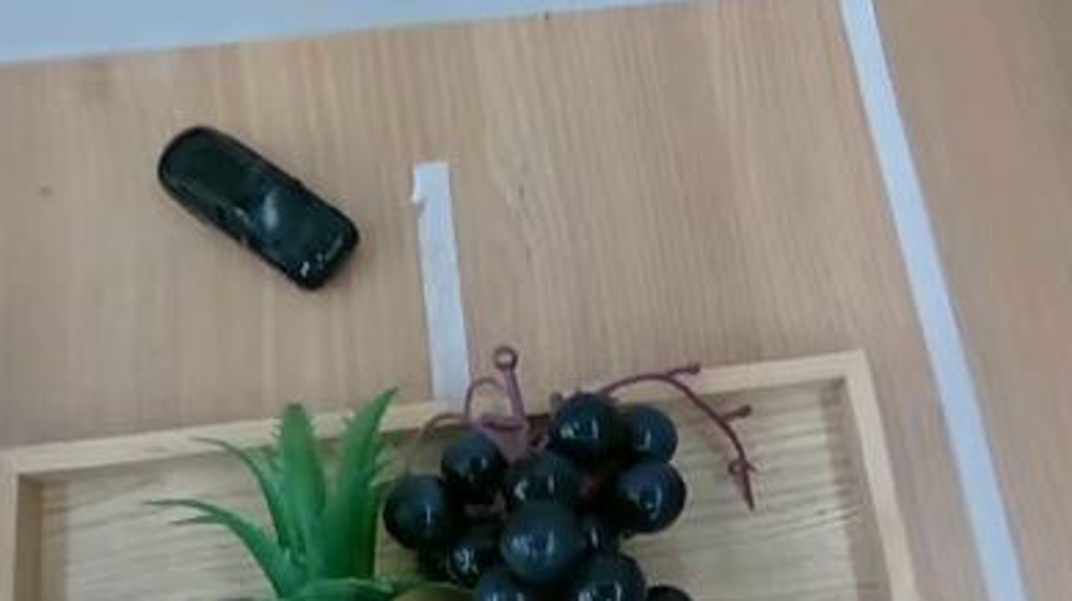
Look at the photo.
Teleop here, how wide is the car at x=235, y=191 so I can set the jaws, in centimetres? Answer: 2.6 centimetres
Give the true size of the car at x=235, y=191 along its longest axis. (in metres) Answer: 0.068 metres
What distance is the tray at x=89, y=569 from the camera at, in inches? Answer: 12.4 inches
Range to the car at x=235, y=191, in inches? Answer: 13.4 inches
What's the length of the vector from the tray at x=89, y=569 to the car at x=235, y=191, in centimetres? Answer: 12.4 centimetres
